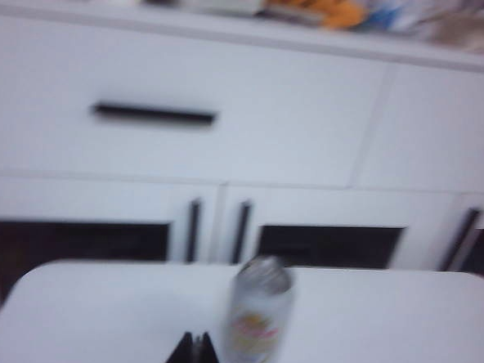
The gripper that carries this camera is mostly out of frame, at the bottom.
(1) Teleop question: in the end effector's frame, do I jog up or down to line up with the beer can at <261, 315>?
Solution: down
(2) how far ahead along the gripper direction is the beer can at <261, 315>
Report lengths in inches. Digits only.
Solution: 7.5
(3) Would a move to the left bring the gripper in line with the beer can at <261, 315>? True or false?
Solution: false
